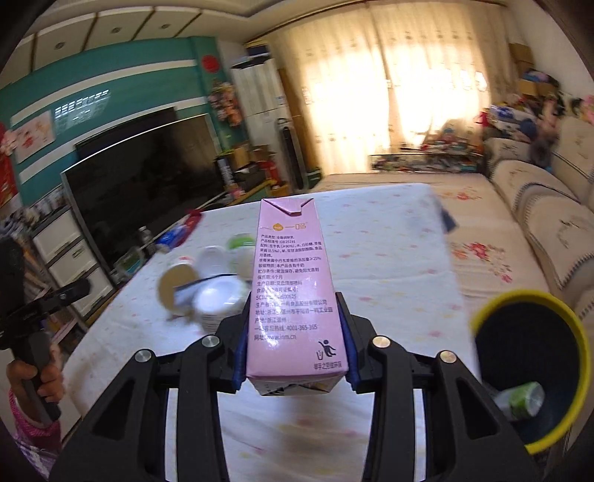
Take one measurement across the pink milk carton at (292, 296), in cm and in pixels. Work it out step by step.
True size: about 3.6 cm
Edges: (251, 296), (335, 296)
Apparent size = 335 - 251 = 84 px
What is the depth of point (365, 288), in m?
0.259
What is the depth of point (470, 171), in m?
1.715
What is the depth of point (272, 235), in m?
0.123
